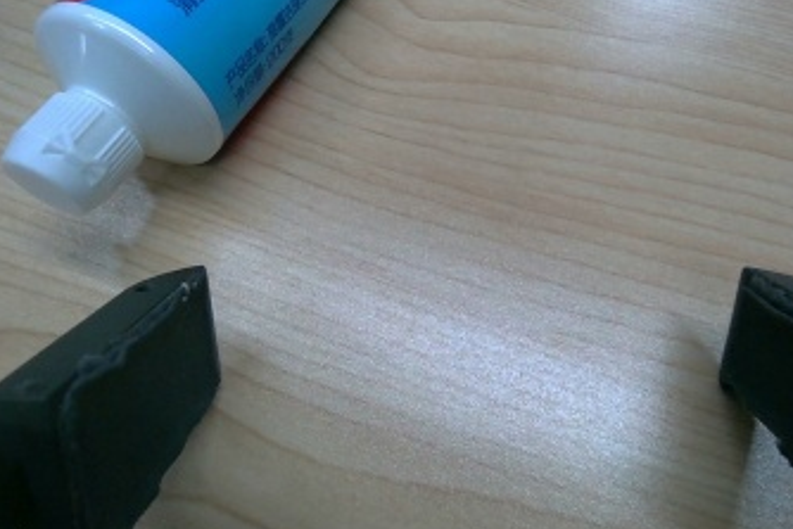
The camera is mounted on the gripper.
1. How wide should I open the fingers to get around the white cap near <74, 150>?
2.1 cm
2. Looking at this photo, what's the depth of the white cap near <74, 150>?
8.9 cm
